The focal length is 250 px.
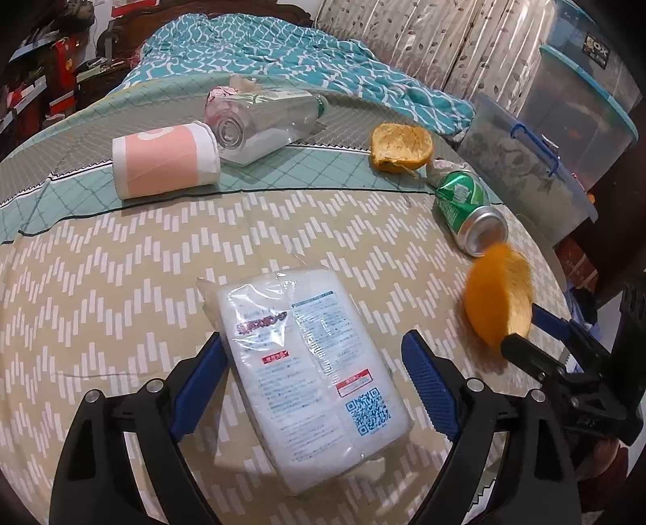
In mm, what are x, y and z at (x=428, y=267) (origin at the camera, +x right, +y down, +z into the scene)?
(98, -4, 204)

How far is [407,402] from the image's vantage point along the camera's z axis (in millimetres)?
132

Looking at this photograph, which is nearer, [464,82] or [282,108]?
[282,108]

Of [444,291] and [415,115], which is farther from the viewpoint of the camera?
[415,115]

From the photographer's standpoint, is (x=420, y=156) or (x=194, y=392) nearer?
(x=194, y=392)

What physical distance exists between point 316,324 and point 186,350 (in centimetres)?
7.4

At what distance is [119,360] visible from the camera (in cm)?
9.8

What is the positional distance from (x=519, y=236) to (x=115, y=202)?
0.555m

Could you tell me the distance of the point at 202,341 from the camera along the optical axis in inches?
4.79

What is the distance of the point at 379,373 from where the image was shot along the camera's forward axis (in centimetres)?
9.9

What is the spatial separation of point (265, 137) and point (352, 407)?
22.3 cm

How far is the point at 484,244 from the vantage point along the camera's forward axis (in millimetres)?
216

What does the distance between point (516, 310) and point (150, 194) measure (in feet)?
0.939

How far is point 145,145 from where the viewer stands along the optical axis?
13.4 centimetres

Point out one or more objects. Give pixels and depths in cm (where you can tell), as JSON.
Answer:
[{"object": "pink paper cup", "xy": [166, 162], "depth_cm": 14.5}, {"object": "dented green can", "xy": [468, 210], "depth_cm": 20.8}, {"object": "clear plastic bottle", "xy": [267, 123]}, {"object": "white plastic tissue pack", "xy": [311, 368], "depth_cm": 9.3}, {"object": "round table", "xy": [101, 283]}, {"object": "clear storage bin", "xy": [533, 162]}]

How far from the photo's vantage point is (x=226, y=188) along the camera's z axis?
0.191 meters

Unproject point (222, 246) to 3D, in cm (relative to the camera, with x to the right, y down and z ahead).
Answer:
(-6.4, -1.7, 15.9)

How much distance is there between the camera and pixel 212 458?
89 millimetres
